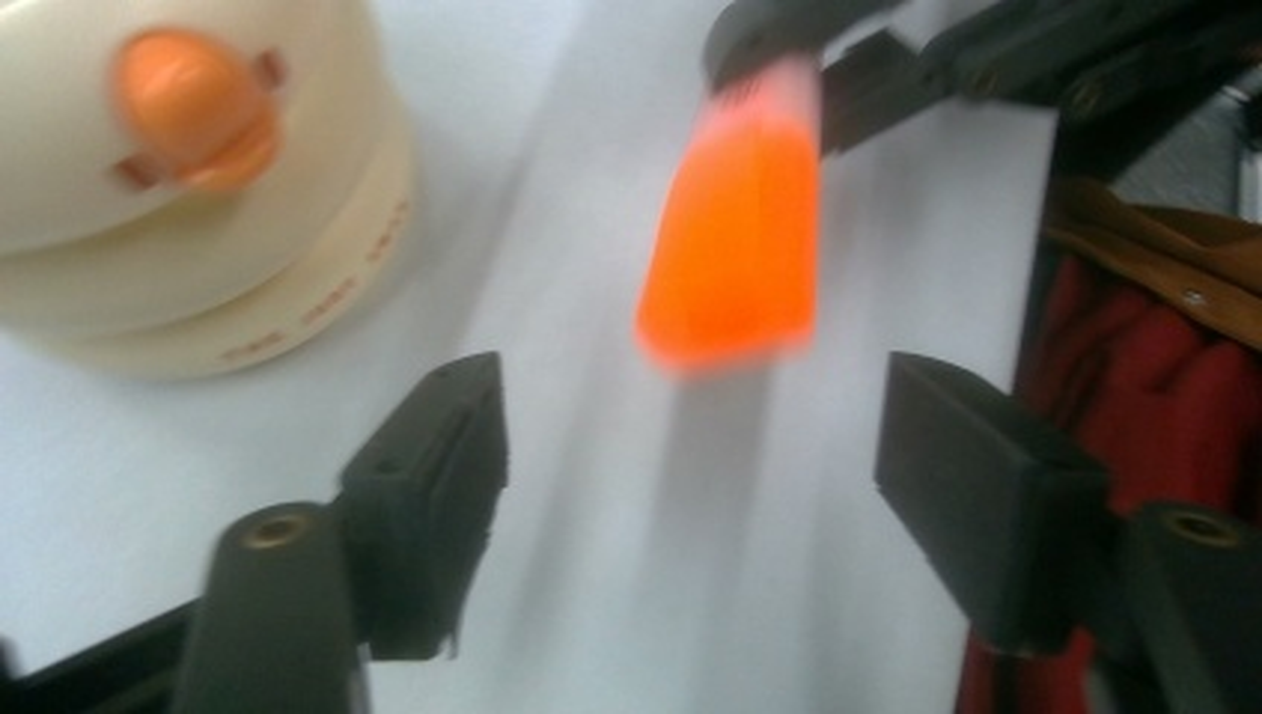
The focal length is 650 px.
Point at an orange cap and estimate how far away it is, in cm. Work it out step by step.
Position in the image: (194, 99)
Endpoints: (143, 142), (252, 70)
Apparent size = sqrt((252 - 143)**2 + (142 - 70)**2) = 131 px
True size ~ 1.6 cm
Depth = focal length * true size / apparent size = 650 * 1.6 / 131 = 7.9 cm
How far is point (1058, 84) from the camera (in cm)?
13.1
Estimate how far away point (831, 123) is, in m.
0.134
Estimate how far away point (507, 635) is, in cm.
15.0
